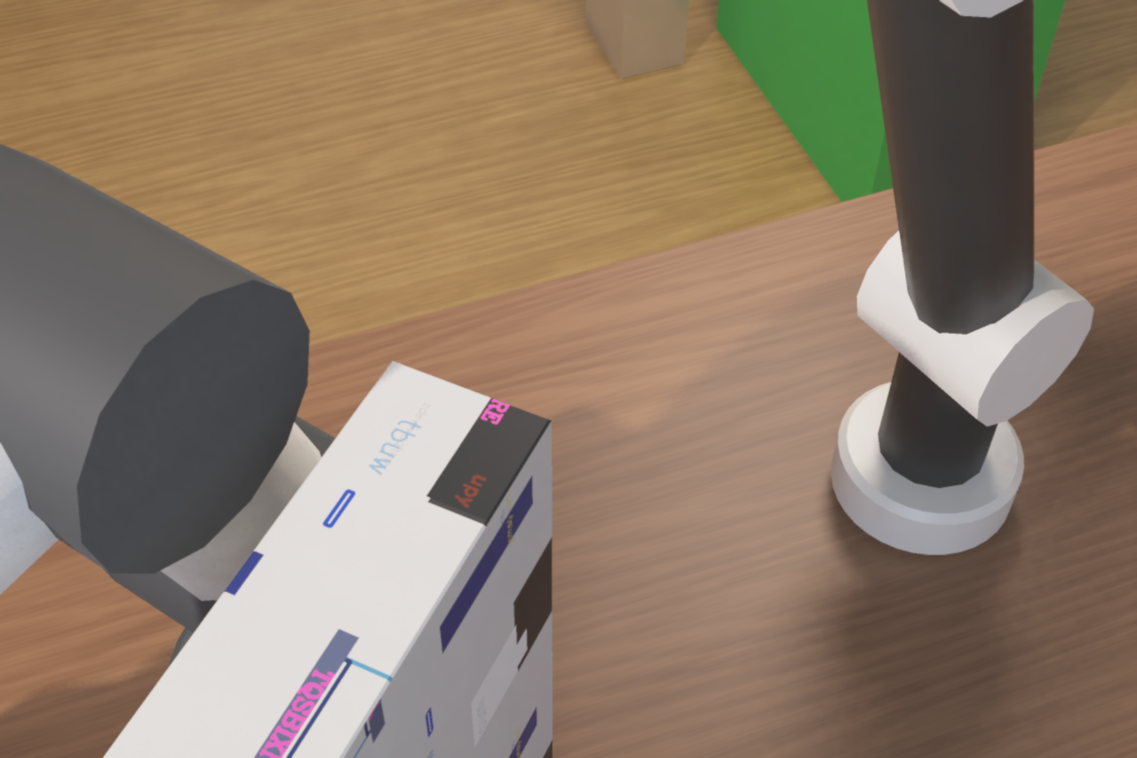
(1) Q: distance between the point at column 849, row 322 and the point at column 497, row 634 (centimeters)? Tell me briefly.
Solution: Looks like 46 cm.
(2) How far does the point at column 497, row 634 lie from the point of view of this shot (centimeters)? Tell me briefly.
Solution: Roughly 49 cm from the viewpoint.
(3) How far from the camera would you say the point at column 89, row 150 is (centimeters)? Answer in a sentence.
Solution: The camera is 195 cm from the point at column 89, row 150.
